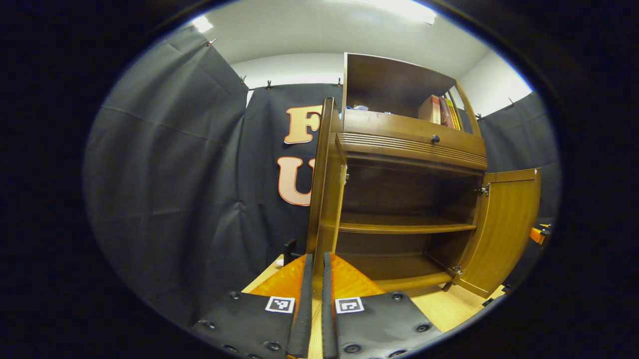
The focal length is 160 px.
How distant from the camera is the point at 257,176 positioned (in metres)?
0.883

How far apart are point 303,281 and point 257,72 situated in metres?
1.661

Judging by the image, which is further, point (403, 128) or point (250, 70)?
point (250, 70)

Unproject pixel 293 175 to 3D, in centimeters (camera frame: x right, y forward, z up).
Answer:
(-13.6, 85.4, 3.9)

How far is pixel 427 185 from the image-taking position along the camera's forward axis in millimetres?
605

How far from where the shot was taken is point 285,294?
0.241 feet

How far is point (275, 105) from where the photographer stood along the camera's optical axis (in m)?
0.904

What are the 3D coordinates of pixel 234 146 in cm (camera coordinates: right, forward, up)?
(-52.6, 88.4, 25.6)

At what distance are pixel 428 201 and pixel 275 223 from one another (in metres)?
0.814

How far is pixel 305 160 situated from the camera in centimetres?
84.6

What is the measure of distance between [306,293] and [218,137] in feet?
3.288

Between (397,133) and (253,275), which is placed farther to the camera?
(253,275)

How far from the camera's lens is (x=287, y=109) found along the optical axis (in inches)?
34.88

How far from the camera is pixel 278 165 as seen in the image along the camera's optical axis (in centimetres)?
86.9

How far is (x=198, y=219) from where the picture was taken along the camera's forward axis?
65.9cm

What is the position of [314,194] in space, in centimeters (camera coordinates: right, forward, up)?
(-0.4, 15.4, -1.3)

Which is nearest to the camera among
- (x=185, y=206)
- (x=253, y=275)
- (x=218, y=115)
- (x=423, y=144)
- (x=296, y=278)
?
(x=296, y=278)

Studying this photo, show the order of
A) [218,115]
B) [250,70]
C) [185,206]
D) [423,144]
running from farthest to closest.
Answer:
[250,70], [218,115], [185,206], [423,144]

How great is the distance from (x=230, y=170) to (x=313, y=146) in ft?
1.719

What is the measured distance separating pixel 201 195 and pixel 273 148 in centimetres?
50.7

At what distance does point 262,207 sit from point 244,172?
0.262m

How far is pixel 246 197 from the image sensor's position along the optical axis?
2.928ft

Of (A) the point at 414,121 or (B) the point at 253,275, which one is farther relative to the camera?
(B) the point at 253,275
